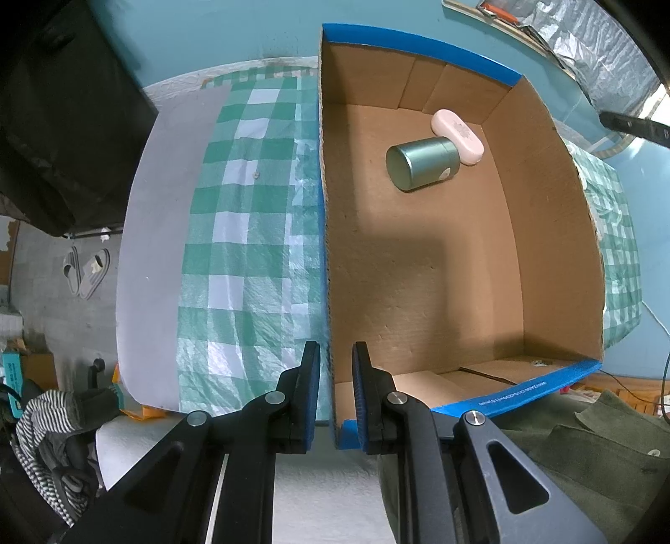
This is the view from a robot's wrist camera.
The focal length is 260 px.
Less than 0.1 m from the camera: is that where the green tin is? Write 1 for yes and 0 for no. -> 0
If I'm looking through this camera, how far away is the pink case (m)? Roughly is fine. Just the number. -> 0.22
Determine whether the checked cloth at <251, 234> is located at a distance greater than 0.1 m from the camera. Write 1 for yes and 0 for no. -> 1
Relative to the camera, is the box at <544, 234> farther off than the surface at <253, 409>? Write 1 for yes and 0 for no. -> 1
